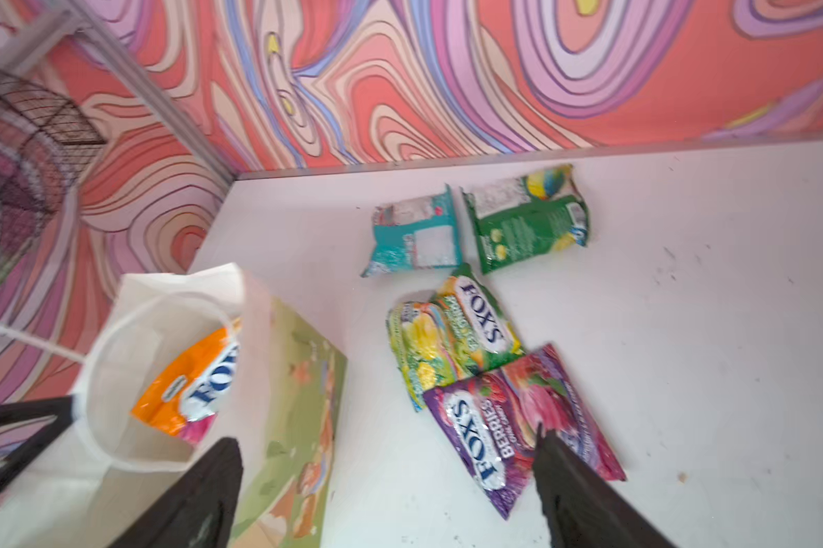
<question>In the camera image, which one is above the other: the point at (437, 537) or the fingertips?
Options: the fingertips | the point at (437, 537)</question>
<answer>the fingertips</answer>
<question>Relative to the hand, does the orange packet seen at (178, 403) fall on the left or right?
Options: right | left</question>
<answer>left</answer>
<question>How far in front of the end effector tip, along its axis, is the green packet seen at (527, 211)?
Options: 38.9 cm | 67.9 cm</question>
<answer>38.9 cm</answer>
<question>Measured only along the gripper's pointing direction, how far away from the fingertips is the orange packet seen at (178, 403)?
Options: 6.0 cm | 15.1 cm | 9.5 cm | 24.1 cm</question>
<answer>15.1 cm</answer>
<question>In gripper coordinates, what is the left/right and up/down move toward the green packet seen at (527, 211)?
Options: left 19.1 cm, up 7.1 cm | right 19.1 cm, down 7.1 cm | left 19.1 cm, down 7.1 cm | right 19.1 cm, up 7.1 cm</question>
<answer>right 19.1 cm, down 7.1 cm</answer>
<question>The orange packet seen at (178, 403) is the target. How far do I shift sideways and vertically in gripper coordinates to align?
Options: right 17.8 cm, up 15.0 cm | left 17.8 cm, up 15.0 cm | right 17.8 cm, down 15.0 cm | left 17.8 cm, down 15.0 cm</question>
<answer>left 17.8 cm, down 15.0 cm</answer>
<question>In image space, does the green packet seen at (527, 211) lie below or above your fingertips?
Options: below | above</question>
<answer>above</answer>
